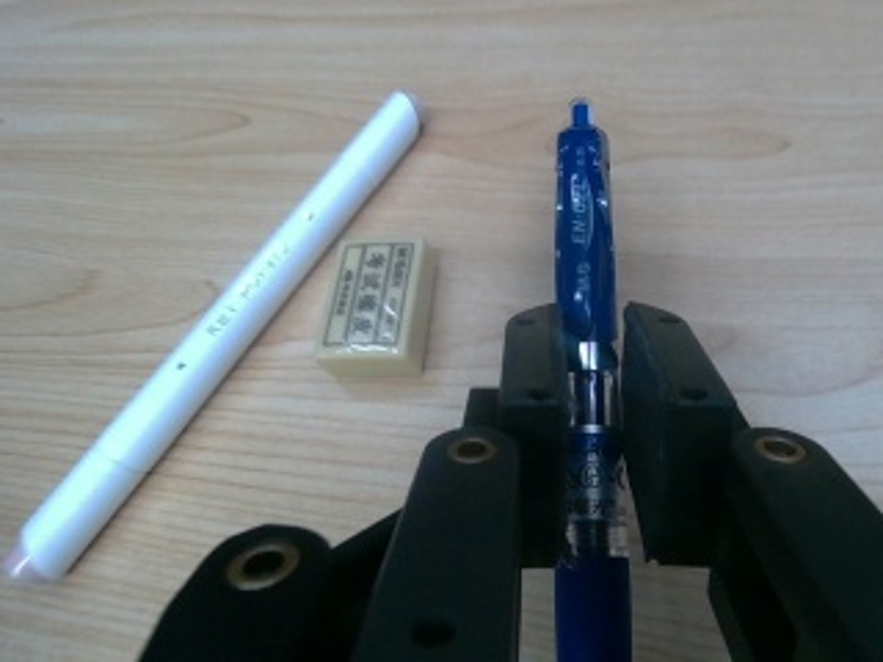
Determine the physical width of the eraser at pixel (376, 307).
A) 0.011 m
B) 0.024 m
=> B
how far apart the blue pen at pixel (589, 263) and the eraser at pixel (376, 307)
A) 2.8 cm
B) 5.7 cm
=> B
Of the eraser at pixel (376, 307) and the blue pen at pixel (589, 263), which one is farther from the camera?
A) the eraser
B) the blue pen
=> A
